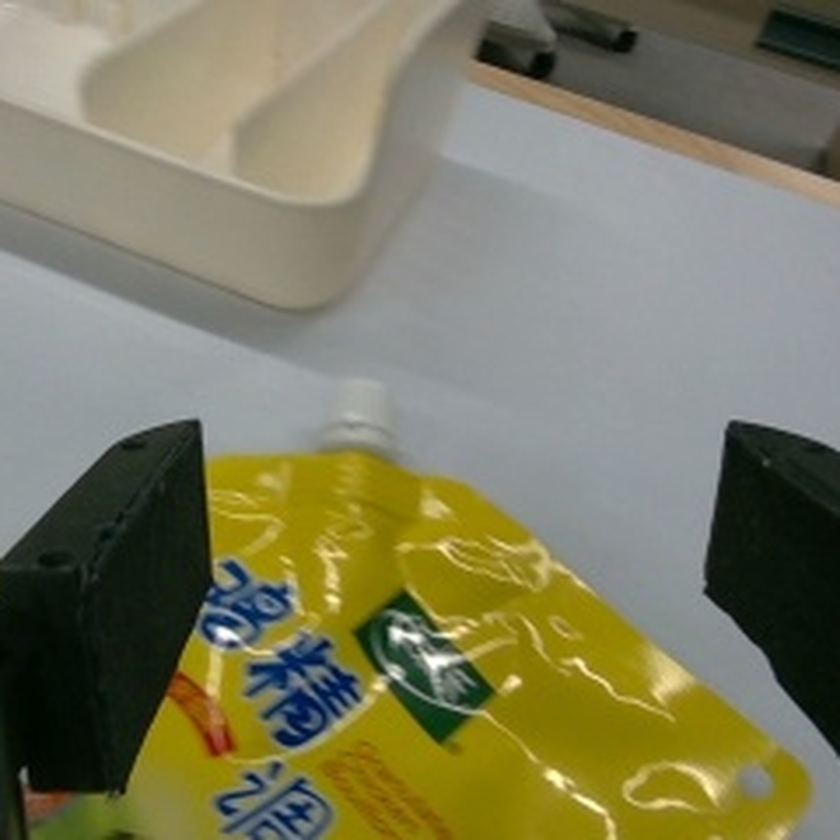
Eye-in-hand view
To pick up the white cap, how wide is it across?
Around 0.6 inches
